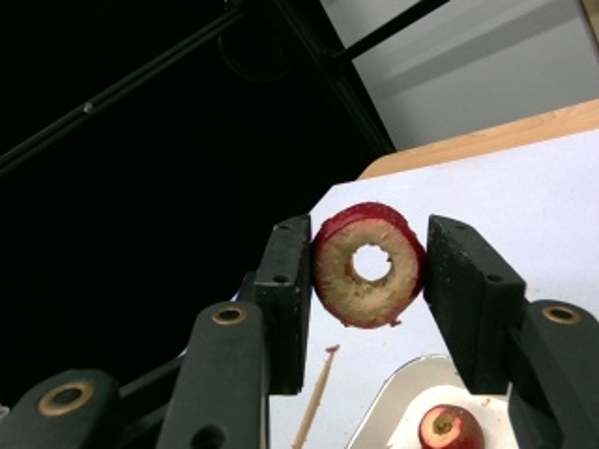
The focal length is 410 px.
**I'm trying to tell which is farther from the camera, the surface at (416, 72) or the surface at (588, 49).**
The surface at (416, 72).

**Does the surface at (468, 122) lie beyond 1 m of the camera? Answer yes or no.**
Yes.

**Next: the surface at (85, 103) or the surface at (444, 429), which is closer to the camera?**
The surface at (444, 429).

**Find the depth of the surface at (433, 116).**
1.72 m.

